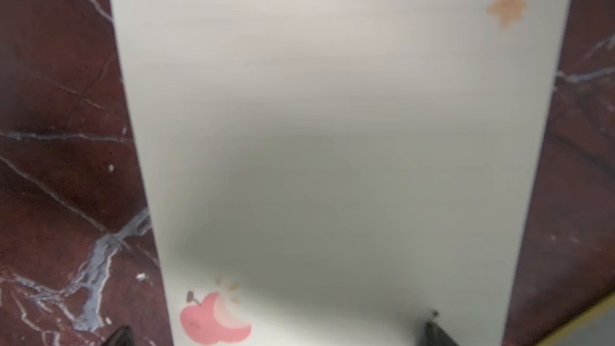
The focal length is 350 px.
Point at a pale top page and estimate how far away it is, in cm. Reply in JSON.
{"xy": [341, 48], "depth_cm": 8.2}
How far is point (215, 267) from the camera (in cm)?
10.9
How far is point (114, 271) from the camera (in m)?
0.117
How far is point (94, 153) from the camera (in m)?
0.105
